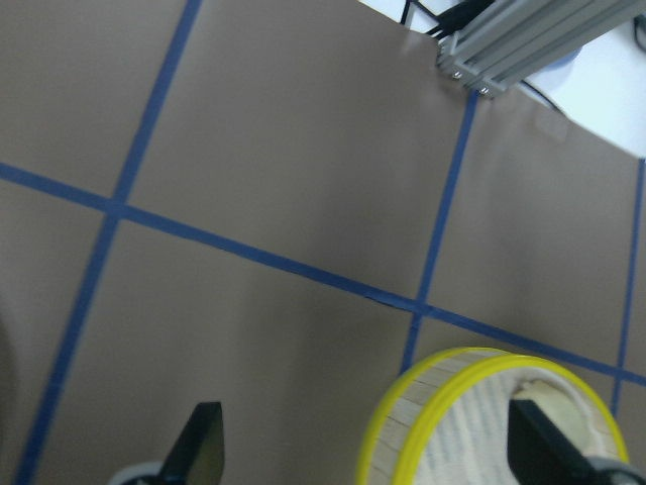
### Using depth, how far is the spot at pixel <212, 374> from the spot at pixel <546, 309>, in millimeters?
I'd say 311 millimeters.

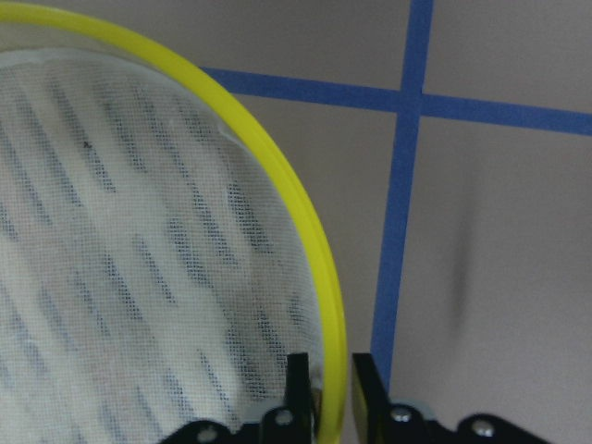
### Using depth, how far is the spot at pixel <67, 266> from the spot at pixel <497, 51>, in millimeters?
I'd say 203 millimeters.

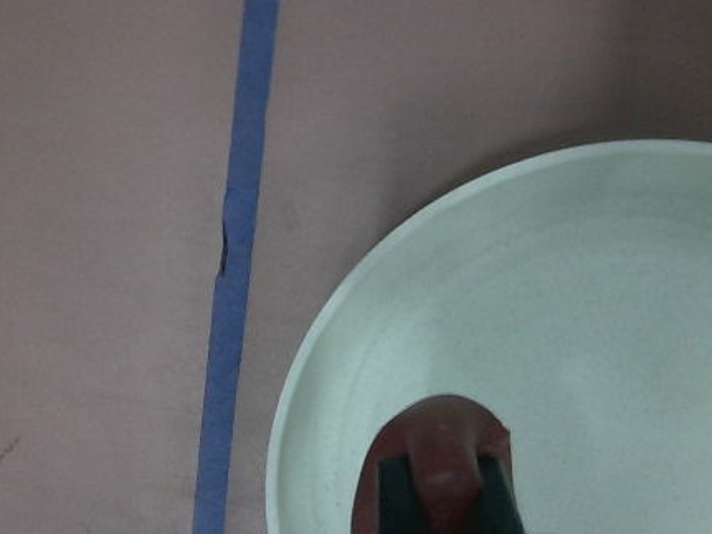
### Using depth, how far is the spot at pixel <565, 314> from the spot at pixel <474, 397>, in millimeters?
I'd say 36 millimeters.

